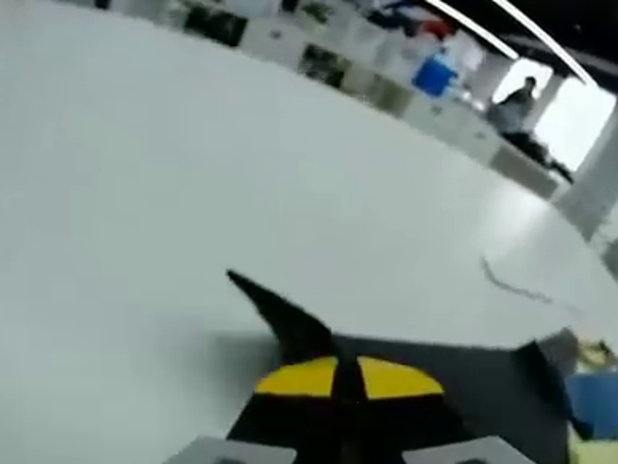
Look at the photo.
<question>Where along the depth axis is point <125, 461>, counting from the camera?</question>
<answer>109 mm.</answer>
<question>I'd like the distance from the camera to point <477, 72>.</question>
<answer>5203 mm.</answer>
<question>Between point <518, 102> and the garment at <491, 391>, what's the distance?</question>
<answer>4449 mm.</answer>
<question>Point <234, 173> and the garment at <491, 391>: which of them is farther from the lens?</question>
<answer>Point <234, 173>.</answer>
